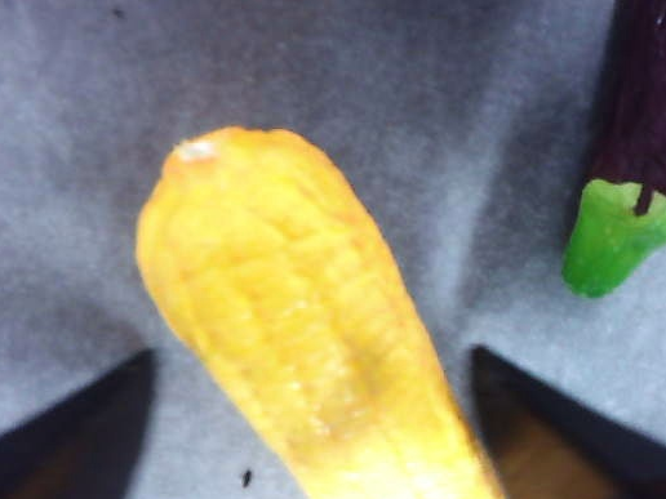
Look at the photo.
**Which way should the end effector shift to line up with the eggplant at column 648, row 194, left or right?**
right

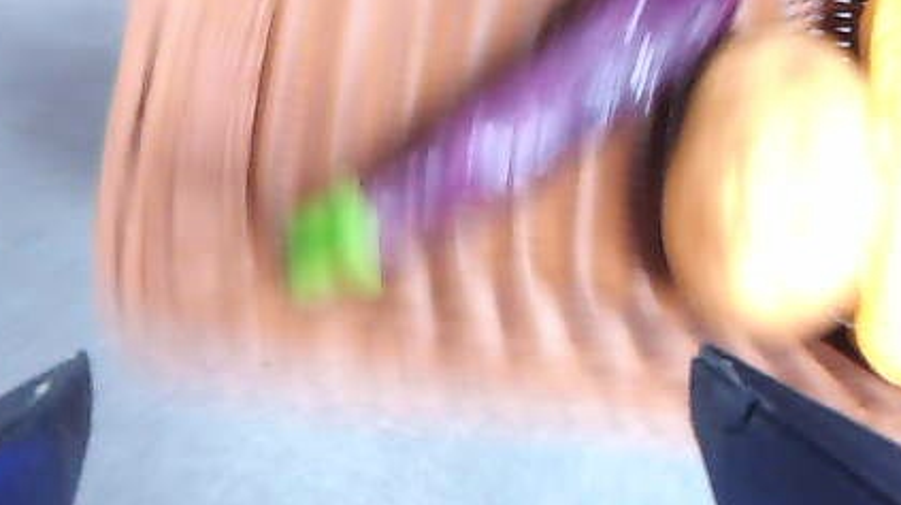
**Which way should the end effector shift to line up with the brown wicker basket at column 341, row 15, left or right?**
left

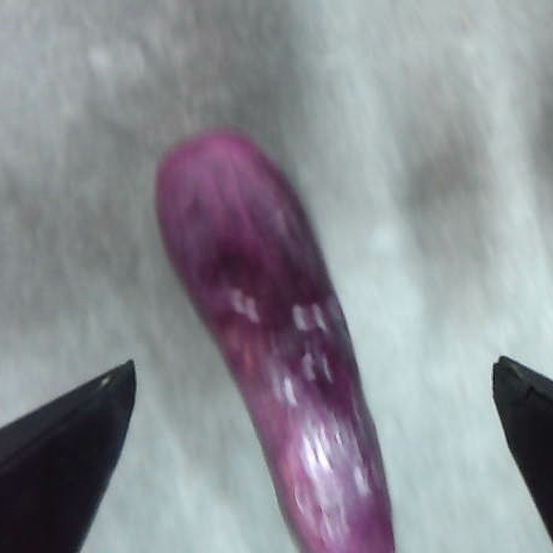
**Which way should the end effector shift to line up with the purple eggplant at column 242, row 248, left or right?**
left

